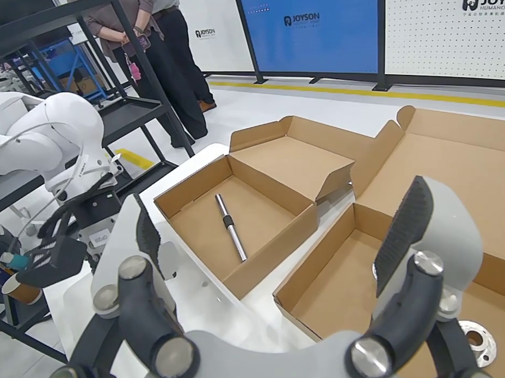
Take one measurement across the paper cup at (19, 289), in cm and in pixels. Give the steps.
Physical size ≈ 9.4 cm
Edges: (6, 281), (36, 301)
Size in pixels = √((36 - 6)² + (301 - 281)²) = 36 px
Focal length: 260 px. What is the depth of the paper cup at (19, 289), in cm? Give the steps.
Distance = focal length × physical size / size in pixels = 260 × 9.4 / 36 = 67.9 cm
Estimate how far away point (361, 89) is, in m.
2.182
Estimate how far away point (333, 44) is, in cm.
216.3
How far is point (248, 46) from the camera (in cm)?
270.1
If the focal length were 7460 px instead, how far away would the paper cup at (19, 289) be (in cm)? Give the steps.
Distance = focal length × physical size / size in pixels = 7460 × 9.4 / 36 = 1947.9 cm
